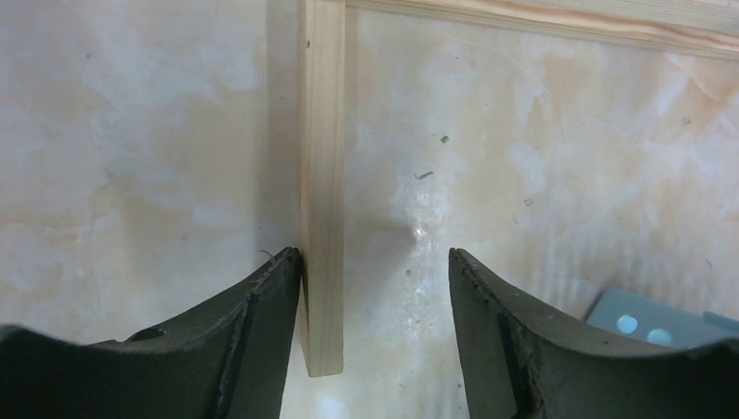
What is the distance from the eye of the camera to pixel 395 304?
0.555 feet

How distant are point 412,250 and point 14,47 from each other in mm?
149

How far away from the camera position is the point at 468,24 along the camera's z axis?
0.525 feet

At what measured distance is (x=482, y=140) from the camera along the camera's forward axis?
0.169 m

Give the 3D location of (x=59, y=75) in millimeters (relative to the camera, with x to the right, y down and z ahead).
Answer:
(-98, -42, 126)

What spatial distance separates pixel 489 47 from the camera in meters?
0.164

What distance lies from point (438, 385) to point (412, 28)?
0.500 ft

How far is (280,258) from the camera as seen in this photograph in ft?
0.441

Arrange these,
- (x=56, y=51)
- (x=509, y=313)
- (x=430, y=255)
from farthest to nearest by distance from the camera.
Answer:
(x=430, y=255)
(x=56, y=51)
(x=509, y=313)

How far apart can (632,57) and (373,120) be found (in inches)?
5.15

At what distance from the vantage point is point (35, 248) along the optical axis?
0.131 metres

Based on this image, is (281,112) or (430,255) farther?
(430,255)

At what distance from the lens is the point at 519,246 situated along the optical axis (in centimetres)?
18.2

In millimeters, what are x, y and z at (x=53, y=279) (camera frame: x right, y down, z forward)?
(-105, 23, 134)

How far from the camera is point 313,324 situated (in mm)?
146

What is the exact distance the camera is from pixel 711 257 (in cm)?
21.8

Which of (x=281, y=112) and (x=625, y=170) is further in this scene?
(x=625, y=170)

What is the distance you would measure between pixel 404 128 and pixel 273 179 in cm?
5.5

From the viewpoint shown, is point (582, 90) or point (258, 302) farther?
point (582, 90)

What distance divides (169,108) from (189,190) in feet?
0.093

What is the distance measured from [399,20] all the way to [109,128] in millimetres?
109

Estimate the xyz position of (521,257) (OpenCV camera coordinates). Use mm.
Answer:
(70, 22, 183)

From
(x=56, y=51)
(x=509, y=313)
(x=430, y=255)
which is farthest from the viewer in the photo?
(x=430, y=255)
